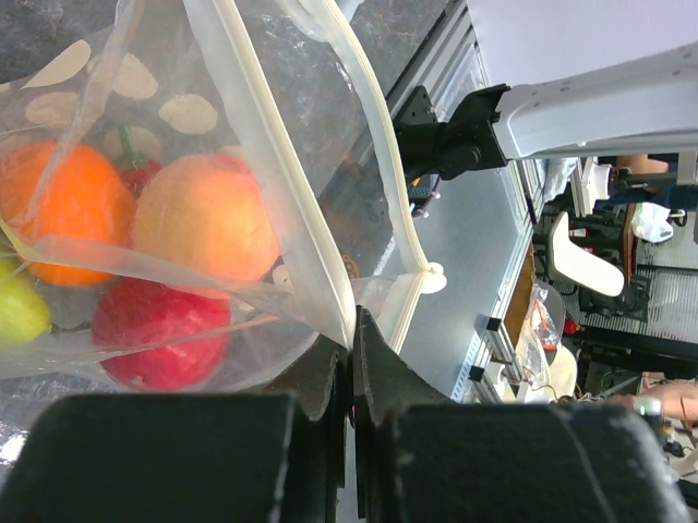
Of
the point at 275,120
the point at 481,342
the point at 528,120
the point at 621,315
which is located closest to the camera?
the point at 275,120

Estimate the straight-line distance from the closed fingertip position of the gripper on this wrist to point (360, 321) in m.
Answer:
0.015

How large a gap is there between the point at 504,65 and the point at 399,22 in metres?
0.278

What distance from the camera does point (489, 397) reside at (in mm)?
859

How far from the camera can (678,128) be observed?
1.150 ft

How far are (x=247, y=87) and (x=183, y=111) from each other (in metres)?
0.142

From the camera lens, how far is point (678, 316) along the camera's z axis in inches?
149.10

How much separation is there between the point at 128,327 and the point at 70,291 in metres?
0.037

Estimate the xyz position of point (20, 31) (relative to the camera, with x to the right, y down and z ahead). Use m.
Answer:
(-0.193, -0.134, 0.244)

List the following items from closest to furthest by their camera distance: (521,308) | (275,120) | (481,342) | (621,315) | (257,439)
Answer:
(257,439), (275,120), (481,342), (521,308), (621,315)

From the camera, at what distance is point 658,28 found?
0.583 meters

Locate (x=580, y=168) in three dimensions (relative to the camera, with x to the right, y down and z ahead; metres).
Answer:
(0.684, -0.289, 1.289)

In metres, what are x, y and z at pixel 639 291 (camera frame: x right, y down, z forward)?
(2.642, 0.262, 3.935)

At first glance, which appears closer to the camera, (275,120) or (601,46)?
(275,120)

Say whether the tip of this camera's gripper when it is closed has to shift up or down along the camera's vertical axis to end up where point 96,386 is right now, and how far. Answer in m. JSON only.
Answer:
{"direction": "down", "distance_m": 0.067}

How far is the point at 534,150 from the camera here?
0.429 metres

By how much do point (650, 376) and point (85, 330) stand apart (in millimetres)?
5256

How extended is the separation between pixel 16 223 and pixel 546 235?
10.568 ft

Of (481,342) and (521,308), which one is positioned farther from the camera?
(521,308)

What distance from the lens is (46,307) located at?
9.09 inches

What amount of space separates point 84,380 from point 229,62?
259 millimetres

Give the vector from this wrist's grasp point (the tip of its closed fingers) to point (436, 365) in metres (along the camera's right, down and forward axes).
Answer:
(0.138, 0.152, 0.564)

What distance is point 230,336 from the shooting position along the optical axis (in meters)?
0.241

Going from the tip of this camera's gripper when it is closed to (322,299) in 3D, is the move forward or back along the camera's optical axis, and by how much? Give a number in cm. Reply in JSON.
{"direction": "back", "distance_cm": 2.9}

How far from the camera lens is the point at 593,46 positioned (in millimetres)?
639

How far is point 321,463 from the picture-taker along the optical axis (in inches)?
1.97

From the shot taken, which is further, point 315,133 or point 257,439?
point 315,133
